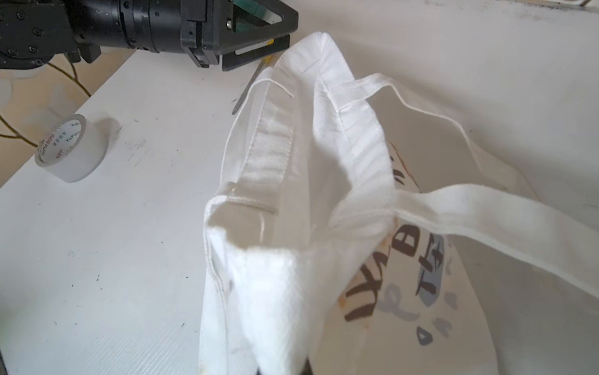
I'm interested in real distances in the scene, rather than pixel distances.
Query: Checking: how far is pixel [566, 79] from pixel [500, 121]? A rough figure will do.
Result: Around 8 centimeters
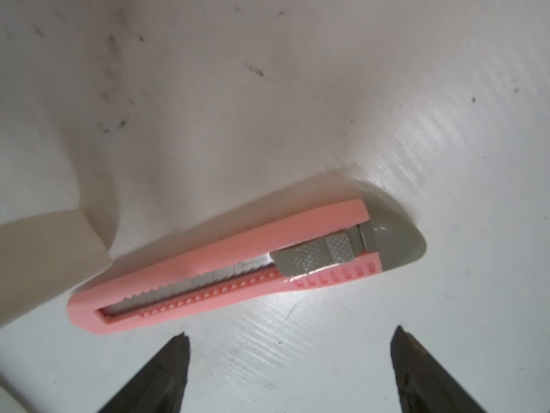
Query: Checking: how far is the art knife at [231, 272] from pixel [131, 354]? A rough figure will do.
Result: Around 8 centimeters
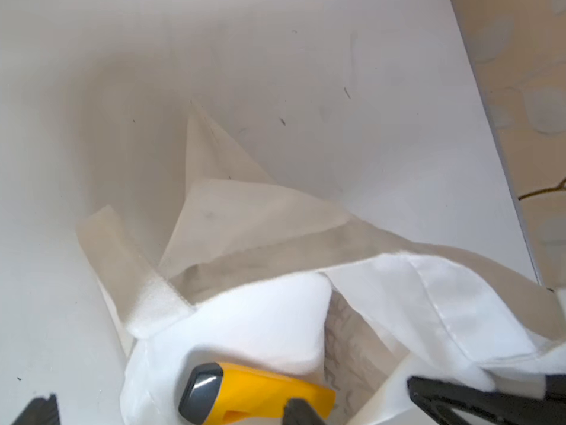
Query: Checking: how far is the yellow art knife at [250, 395] from pixel [4, 256]? A rough figure will do.
Result: Around 21 centimeters
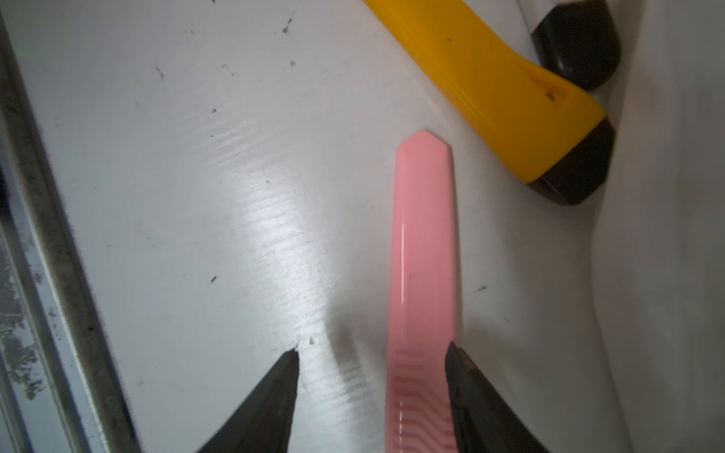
Query: Checking: how far is the yellow knife at [490, 77] from the pink art knife at [426, 235]? A rough figure will do.
Result: Around 6 centimeters
